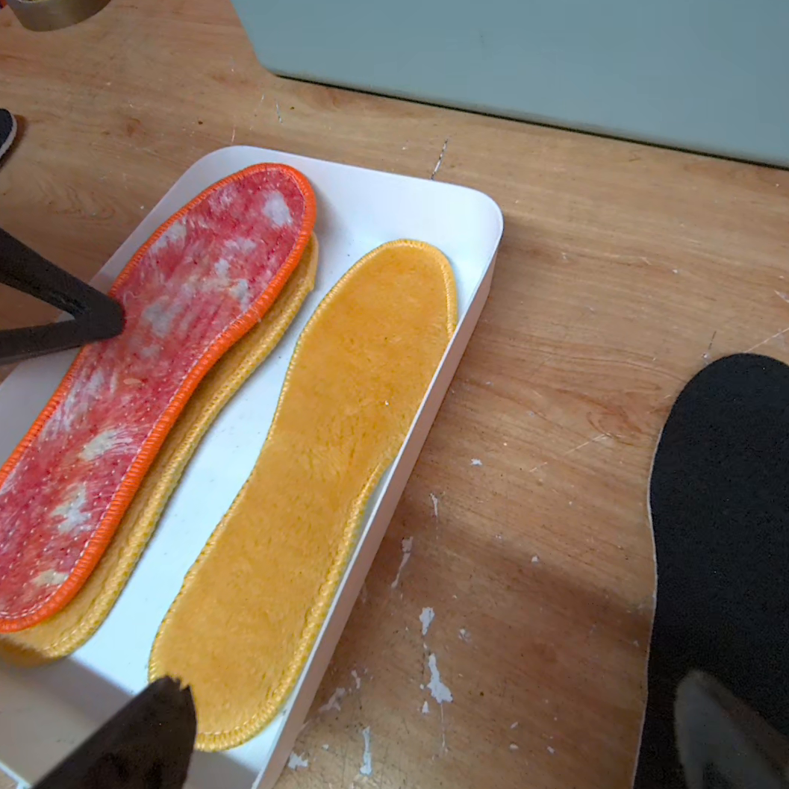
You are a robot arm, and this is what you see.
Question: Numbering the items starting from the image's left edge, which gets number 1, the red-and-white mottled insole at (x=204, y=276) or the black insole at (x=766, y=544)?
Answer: the red-and-white mottled insole

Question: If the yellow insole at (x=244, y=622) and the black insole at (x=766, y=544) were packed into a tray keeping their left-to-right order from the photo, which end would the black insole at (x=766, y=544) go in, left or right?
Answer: right

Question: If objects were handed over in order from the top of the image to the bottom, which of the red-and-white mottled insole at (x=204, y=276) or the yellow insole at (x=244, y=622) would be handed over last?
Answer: the yellow insole

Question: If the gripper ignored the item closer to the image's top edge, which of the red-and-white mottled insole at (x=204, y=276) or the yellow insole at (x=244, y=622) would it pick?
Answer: the yellow insole

